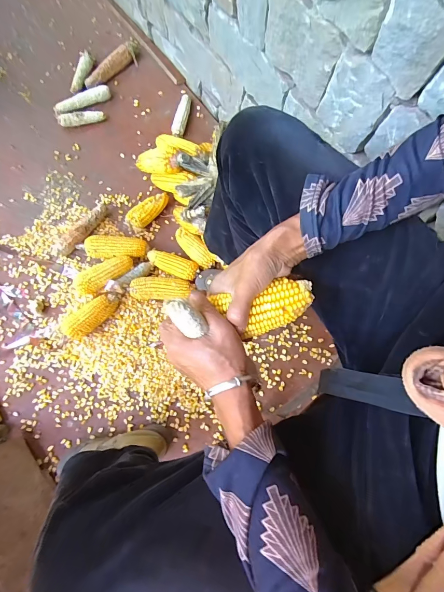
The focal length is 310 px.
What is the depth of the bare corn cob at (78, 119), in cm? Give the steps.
Opposite edges: (57, 122), (105, 114)
Real span ≈ 14.5 cm
Apparent span = √((105 - 57)² + (122 - 114)²) = 49 px
Distance = focal length · real span / apparent span = 310 · 14.5 / 49 = 91.7 cm
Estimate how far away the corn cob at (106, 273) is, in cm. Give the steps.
Opposite edges: (75, 289), (133, 260)
Real span ≈ 16.5 cm
Apparent span = √((133 - 75)² + (289 - 260)²) = 65 px
Distance = focal length · real span / apparent span = 310 · 16.5 / 65 = 78.7 cm
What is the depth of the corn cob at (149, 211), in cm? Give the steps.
Opposite edges: (129, 226), (166, 193)
Real span ≈ 13.6 cm
Apparent span = √((166 - 129)² + (226 - 193)²) = 50 px
Distance = focal length · real span / apparent span = 310 · 13.6 / 50 = 84.3 cm
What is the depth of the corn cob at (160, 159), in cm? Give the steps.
Opposite edges: (137, 167), (178, 167)
Real span ≈ 10.3 cm
Apparent span = 178 - 137 = 41 px
Distance = focal length · real span / apparent span = 310 · 10.3 / 41 = 77.9 cm
